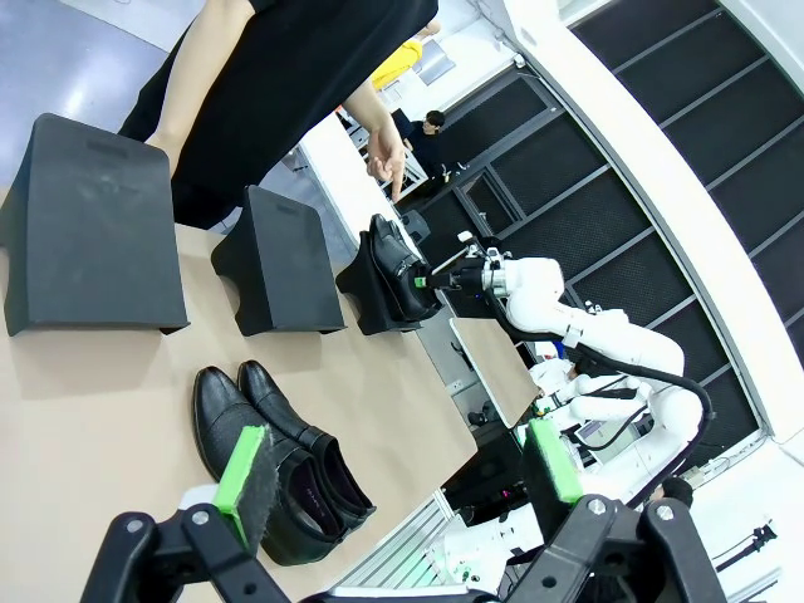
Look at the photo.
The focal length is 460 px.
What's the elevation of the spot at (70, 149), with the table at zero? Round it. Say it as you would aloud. eleven centimetres
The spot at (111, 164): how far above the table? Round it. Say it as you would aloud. eleven centimetres
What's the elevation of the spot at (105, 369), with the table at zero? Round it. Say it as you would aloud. zero centimetres
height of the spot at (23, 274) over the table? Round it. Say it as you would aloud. six centimetres
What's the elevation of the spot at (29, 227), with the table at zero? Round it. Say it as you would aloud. eight centimetres
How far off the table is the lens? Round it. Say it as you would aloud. forty-four centimetres
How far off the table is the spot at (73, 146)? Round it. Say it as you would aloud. eleven centimetres
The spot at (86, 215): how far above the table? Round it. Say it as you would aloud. nine centimetres
